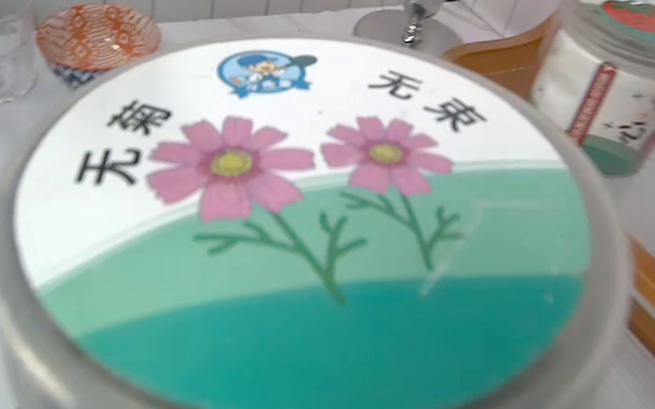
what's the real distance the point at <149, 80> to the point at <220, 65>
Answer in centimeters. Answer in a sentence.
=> Measured in 3D, the distance from the point at <149, 80> to the point at <220, 65> is 1.2 cm.
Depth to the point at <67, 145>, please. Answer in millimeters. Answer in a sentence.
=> From the viewpoint of this photo, the point at <67, 145> is 78 mm away.
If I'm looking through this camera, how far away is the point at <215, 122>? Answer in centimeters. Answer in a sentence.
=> Seen from the camera, the point at <215, 122> lies at a depth of 8.3 cm.
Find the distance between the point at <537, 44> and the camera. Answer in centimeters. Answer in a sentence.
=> From the viewpoint of this photo, the point at <537, 44> is 41.1 cm away.
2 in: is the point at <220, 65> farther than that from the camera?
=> yes
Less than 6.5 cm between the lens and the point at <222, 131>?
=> no
